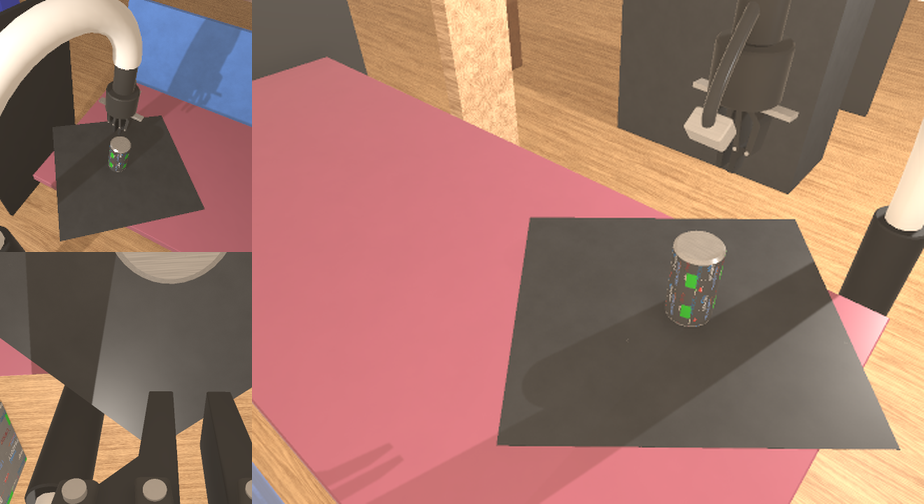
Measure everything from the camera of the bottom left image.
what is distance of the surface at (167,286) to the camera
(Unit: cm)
About 29.8 centimeters
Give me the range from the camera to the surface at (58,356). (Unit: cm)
About 35.3 centimeters
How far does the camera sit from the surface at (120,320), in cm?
About 32.2 centimeters
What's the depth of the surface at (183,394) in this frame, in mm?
About 371 millimeters
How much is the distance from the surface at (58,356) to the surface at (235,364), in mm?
About 188 millimeters
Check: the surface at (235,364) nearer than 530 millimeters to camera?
Yes
